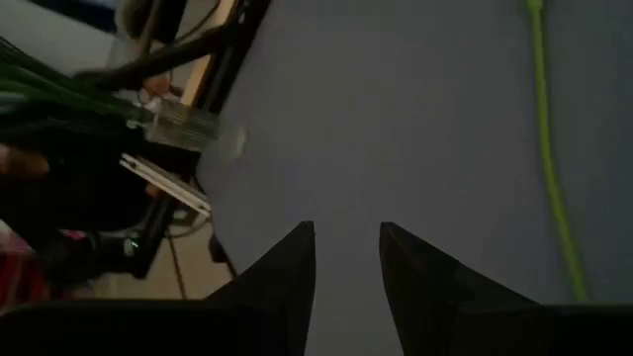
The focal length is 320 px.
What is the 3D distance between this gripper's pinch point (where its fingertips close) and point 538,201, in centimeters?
12.8

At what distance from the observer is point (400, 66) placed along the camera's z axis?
259mm

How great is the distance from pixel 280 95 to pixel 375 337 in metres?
0.273

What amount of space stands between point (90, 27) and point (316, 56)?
4972mm

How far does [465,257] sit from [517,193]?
0.049 m

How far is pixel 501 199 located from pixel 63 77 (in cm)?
37.5

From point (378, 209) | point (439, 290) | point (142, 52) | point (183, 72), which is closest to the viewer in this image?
point (439, 290)

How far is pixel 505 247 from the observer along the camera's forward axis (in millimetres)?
184

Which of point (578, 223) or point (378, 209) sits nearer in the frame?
point (578, 223)

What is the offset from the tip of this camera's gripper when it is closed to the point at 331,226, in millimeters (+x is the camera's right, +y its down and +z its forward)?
(1, 23, 177)

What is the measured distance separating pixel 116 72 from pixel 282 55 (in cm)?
21.2

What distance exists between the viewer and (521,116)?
18.8 centimetres

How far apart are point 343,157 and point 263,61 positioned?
0.695ft

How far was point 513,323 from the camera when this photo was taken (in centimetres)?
4.4

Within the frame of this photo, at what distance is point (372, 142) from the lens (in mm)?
268

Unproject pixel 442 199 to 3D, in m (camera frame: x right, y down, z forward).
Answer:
(0.083, 0.013, 0.216)

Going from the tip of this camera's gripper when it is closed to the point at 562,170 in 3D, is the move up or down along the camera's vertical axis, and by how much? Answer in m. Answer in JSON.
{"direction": "up", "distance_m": 0.023}

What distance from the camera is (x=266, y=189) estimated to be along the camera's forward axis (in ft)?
1.215

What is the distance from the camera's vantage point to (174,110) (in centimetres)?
36.3

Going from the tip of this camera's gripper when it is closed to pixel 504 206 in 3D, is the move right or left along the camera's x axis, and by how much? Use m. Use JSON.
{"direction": "right", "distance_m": 0.098}

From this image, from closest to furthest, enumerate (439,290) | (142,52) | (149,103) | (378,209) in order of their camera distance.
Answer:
(439,290)
(378,209)
(149,103)
(142,52)

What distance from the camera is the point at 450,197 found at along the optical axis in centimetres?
21.2

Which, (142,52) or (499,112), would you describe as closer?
(499,112)

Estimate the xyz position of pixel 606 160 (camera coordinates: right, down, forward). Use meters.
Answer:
(0.141, -0.009, 0.157)

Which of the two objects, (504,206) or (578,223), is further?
(504,206)

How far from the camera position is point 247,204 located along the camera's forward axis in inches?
15.50

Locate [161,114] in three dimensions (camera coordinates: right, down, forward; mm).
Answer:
(-172, -72, 353)
